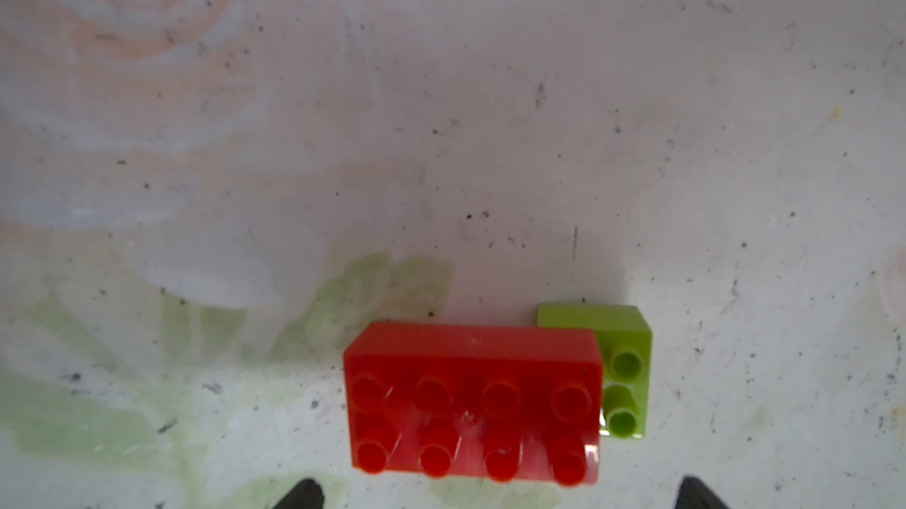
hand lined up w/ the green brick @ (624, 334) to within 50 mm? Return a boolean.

True

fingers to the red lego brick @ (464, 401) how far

23 mm, roughly.

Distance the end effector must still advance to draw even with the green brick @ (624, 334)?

Approx. 36 mm.

